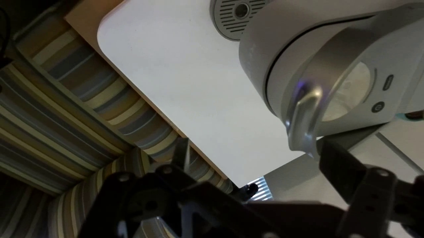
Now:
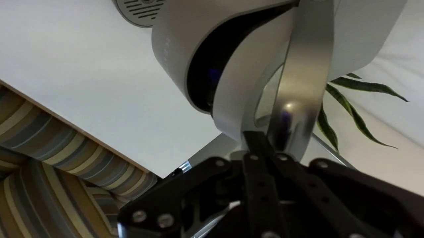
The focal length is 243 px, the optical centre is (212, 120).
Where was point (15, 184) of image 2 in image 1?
[120, 167]
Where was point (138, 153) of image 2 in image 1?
[219, 157]
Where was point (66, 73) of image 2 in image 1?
[173, 77]
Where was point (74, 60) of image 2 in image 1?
[181, 67]
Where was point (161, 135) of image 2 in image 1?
[243, 143]
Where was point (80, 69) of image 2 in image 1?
[184, 74]
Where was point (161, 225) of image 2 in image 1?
on the gripper
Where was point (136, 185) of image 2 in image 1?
hidden
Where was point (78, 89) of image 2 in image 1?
[180, 91]
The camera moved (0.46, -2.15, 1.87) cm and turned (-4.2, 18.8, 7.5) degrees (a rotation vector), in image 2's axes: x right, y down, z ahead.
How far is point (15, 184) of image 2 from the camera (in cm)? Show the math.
In image 1: (120, 167)
Lens distortion: small
With the camera's turn undone = (120, 167) rotated by (4.2, -18.8, -7.5) degrees = (22, 176)
Shift in y = 176 - 184 = -8 px, too small to triangulate
Depth ~ 75.0 cm
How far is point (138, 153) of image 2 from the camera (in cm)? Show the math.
In image 1: (219, 157)
Lens distortion: small
With the camera's turn undone = (219, 157) rotated by (4.2, -18.8, -7.5) degrees = (141, 144)
Shift in y = 144 - 153 = -9 px, too small to triangulate
Depth ~ 66.6 cm
